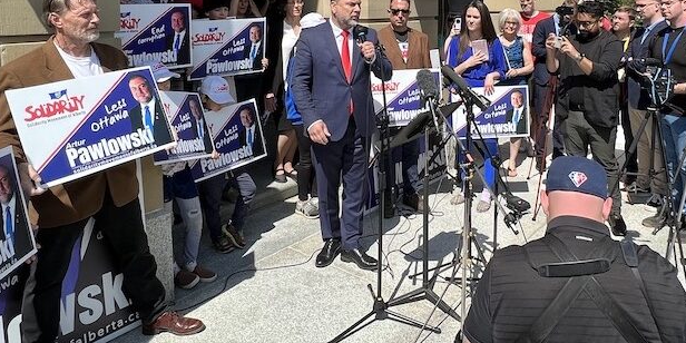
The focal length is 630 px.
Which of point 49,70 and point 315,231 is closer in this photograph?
point 49,70

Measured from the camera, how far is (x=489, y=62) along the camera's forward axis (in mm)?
6775

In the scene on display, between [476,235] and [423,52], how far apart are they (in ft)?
6.44

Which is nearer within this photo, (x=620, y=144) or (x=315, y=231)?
(x=315, y=231)

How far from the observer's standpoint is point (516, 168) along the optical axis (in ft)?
24.5

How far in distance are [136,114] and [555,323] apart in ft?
8.52

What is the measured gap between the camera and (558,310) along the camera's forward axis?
185cm

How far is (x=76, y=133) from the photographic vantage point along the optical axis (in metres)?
3.39

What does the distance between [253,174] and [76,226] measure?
3774 mm

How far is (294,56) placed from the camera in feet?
16.8

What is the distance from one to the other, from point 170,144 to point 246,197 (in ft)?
6.36

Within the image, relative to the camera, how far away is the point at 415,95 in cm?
593

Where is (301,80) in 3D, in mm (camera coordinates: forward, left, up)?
(5034, 313, 721)

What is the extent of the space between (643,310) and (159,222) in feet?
11.1

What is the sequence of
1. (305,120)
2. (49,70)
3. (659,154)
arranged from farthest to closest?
(659,154) → (305,120) → (49,70)

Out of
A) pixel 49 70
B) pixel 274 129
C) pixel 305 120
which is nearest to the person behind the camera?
pixel 49 70

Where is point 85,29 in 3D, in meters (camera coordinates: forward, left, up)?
(3.49, 1.34, 0.76)

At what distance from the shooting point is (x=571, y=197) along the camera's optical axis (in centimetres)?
202

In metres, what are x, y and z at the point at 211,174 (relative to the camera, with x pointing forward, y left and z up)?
(5.06, 0.99, -0.01)

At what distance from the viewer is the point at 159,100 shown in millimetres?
3702

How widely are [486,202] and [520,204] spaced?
417 millimetres

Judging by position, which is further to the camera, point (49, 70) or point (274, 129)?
point (274, 129)

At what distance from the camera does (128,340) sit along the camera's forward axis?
4141 mm
